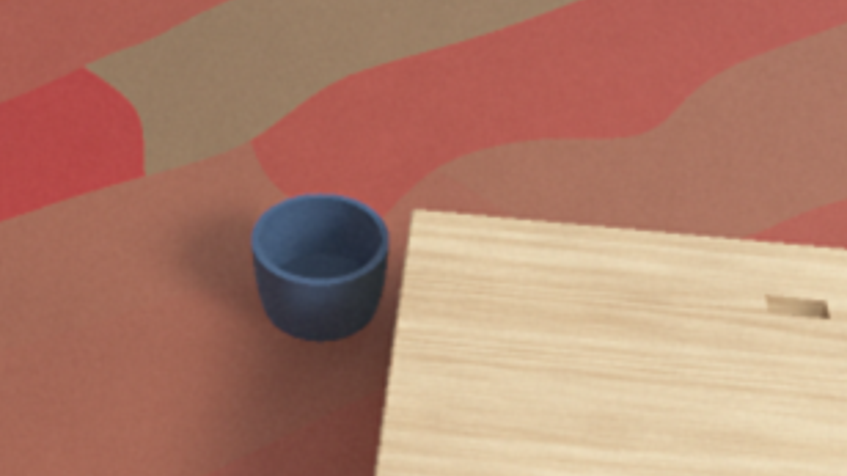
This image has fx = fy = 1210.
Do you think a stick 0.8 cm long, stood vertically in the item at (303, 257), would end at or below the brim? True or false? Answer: true
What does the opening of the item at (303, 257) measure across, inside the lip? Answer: 2.8 cm
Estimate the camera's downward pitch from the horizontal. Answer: 41°
